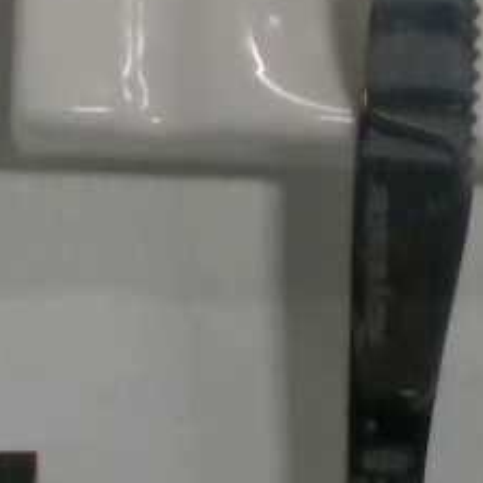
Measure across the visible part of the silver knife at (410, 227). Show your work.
Real span ≈ 1.8 cm
Edge pixels: (353, 225), (467, 230)
Span in the image = sqrt((467 - 353)^2 + (230 - 225)^2) = 114 px
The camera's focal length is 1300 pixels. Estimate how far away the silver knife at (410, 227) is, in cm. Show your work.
Depth = focal length * real span / span in the image = 1300 * 1.8 / 114 = 20.5 cm
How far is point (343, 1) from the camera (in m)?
0.200
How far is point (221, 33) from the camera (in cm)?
19.9
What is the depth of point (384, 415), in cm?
20.5
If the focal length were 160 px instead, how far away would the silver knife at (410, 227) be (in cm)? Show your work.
Depth = focal length * real span / span in the image = 160 * 1.8 / 114 = 2.5 cm
